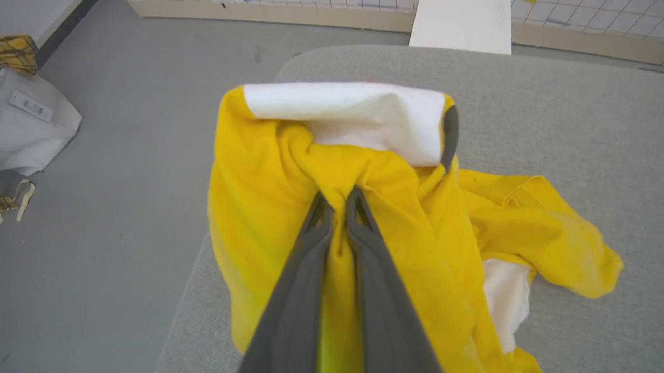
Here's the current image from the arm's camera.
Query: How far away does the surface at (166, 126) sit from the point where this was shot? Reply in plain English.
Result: Measured from the camera, the surface at (166, 126) is 785 millimetres away.
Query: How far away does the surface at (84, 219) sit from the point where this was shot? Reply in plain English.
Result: Measured from the camera, the surface at (84, 219) is 708 millimetres away.
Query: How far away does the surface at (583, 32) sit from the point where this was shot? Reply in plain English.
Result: Measured from the camera, the surface at (583, 32) is 594 millimetres away.
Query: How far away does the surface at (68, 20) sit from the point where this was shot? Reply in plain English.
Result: Measured from the camera, the surface at (68, 20) is 1057 millimetres away.
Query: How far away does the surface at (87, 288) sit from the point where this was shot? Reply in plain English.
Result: Measured from the camera, the surface at (87, 288) is 627 millimetres away.
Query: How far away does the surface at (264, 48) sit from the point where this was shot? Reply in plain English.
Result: Measured from the camera, the surface at (264, 48) is 842 millimetres away.
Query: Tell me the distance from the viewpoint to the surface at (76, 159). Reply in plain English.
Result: The range from the camera to the surface at (76, 159) is 797 millimetres.
